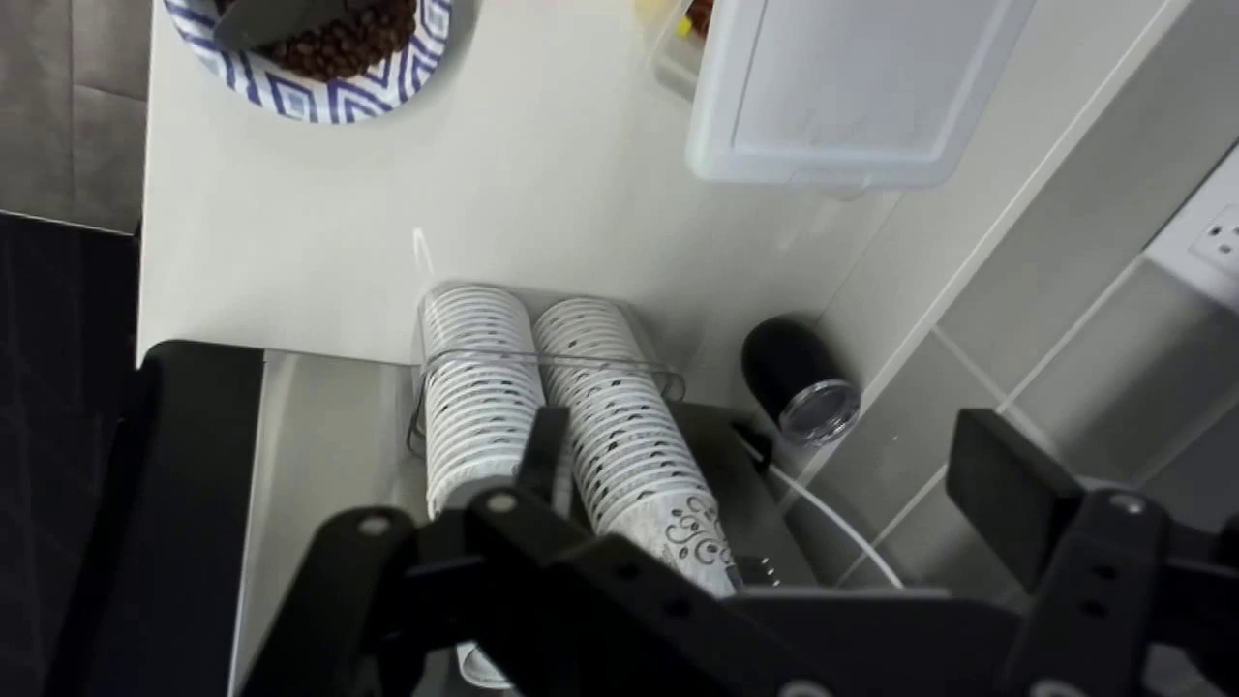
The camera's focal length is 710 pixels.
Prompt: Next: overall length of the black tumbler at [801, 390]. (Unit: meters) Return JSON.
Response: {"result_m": 0.131}

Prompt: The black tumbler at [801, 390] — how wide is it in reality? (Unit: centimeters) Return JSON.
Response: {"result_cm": 7.7}

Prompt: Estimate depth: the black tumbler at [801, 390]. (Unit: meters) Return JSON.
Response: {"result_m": 0.640}

